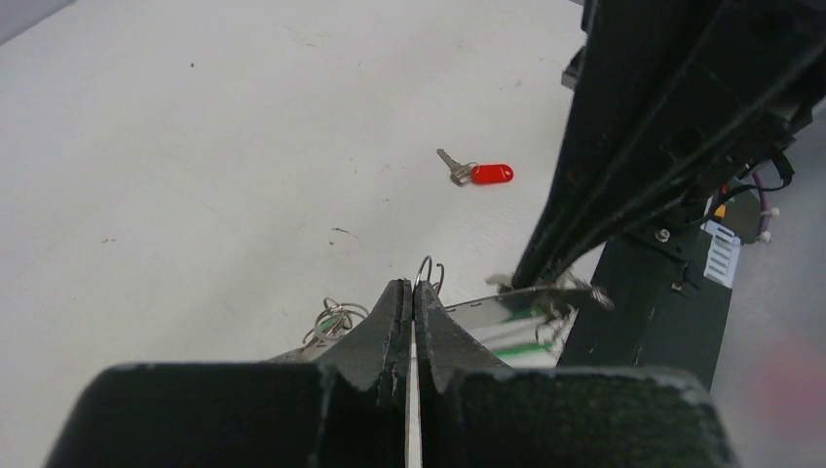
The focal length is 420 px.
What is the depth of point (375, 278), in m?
0.383
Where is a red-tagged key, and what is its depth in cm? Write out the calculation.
Location: (486, 173)
Opposite edges: (470, 174), (512, 174)
Span in pixels = 512 - 470 = 42 px
Real span ≈ 4.5 cm
Depth = focal length × real span / span in pixels = 420 × 4.5 / 42 = 45.0 cm
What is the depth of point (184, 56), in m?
0.489
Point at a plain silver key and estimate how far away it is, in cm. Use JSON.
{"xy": [460, 170], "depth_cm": 44.4}
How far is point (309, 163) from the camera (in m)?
0.434
